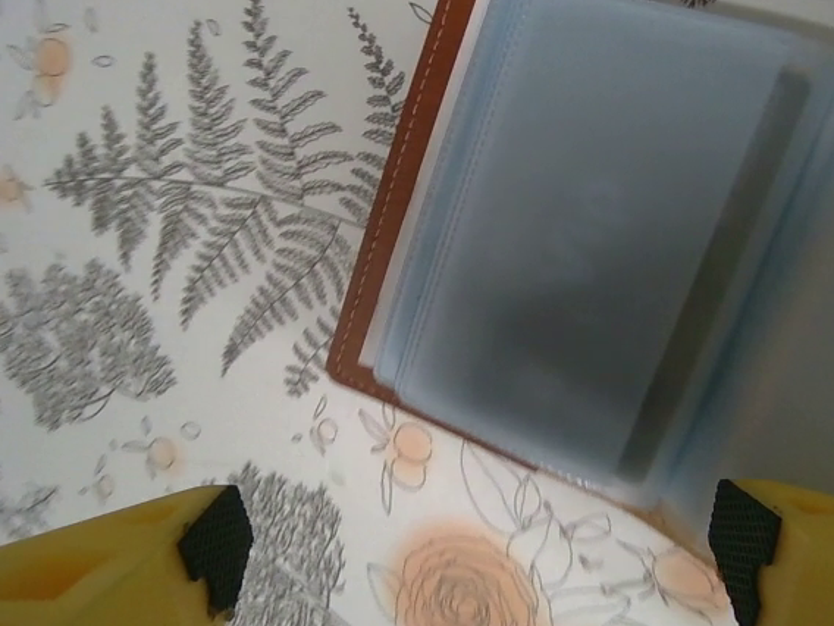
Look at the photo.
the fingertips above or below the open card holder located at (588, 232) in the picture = Below
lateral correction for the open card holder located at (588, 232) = Right
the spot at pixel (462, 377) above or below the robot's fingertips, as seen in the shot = Above
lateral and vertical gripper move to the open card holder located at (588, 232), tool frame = 2.2 centimetres right, then 3.3 centimetres up
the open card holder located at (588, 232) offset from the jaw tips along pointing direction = 4.1 centimetres
